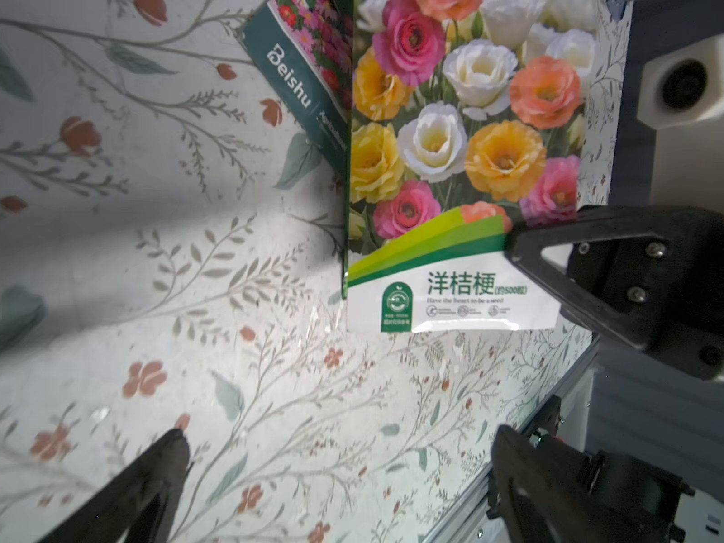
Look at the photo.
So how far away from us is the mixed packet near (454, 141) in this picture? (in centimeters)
14.8cm
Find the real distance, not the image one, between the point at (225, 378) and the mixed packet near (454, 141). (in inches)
6.2in
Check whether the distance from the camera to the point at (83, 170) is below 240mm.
yes
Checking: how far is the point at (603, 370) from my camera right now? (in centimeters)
66.1cm
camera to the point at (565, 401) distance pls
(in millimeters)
557mm
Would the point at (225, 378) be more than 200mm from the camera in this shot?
no
